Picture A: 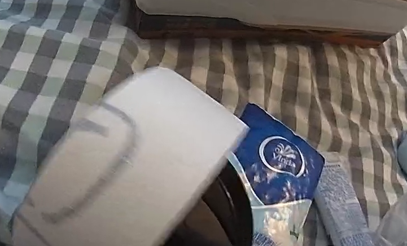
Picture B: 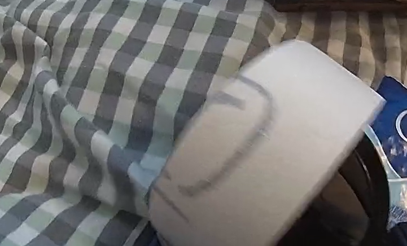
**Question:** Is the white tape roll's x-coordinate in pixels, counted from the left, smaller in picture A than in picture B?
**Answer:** yes

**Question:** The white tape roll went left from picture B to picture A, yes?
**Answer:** yes

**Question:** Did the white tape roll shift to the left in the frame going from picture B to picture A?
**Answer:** yes

